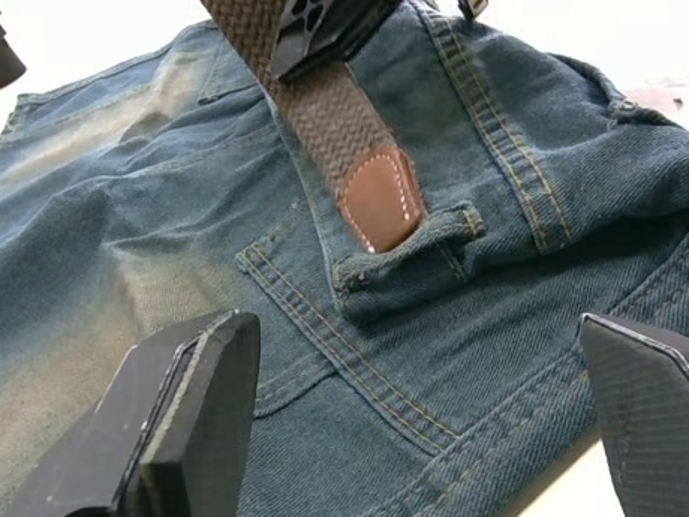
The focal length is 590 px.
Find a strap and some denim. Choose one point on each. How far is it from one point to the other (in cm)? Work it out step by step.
Strap: at (327, 110), depth ≈ 24.5 cm
Denim: at (144, 197), depth ≈ 31.0 cm
Gap across the image ≈ 10.5 cm
Depth gap = 31.0 − 24.5 = 6.5 cm
Straight-line distance = √(gap across the image² + depth gap²) = √(10.5² + 6.5²) = 12.3 cm
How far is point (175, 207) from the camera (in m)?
0.303
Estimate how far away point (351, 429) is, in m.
0.173
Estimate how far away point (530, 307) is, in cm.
18.0
